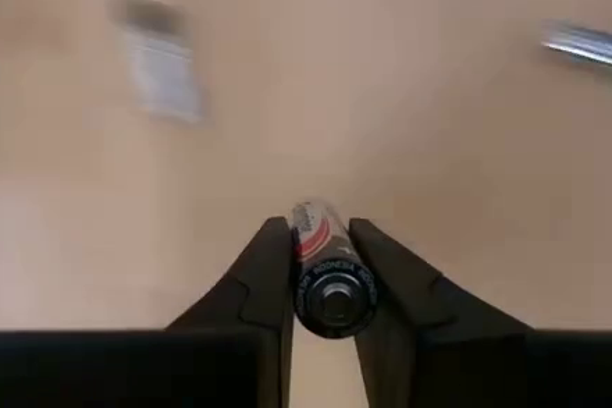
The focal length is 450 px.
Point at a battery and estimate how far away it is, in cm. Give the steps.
Location: (335, 290)
Opposite edges: (297, 270), (365, 268)
Span in pixels = √((365 - 297)² + (270 - 268)²) = 68 px
Real span ≈ 1.2 cm
Depth = focal length · real span / span in pixels = 450 · 1.2 / 68 = 7.9 cm
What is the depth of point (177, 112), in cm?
16.3
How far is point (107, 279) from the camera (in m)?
0.174
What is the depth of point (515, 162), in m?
0.137
